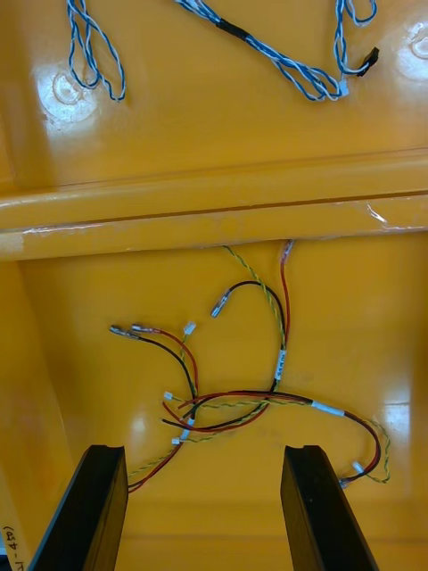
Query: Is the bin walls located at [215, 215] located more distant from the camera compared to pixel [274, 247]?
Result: no
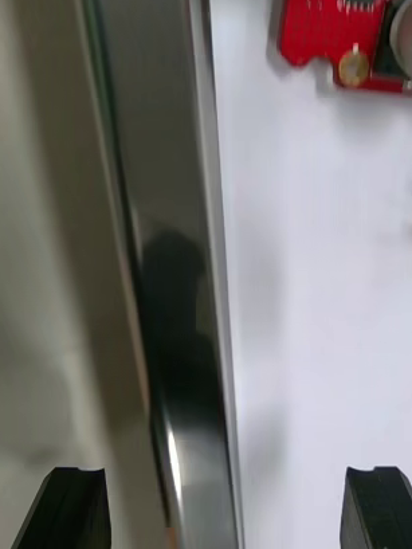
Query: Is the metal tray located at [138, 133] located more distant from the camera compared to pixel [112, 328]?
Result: no
